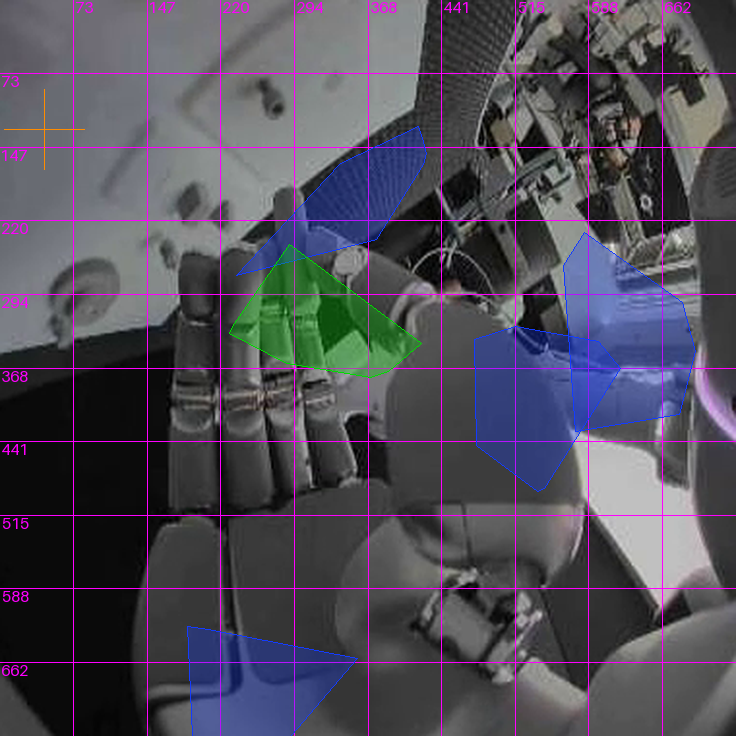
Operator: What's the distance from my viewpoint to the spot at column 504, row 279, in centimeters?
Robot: 109.7 cm
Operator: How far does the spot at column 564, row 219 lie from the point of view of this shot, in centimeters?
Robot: 244.8 cm
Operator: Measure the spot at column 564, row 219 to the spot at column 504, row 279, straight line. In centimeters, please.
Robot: 249.1 cm
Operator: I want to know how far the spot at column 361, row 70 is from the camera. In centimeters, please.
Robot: 14.0 cm
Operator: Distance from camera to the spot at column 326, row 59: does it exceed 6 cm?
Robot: yes
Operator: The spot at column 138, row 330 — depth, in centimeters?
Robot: 25.4 cm
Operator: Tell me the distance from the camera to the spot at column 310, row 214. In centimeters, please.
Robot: 32.1 cm
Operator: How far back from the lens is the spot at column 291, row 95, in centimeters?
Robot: 12.7 cm
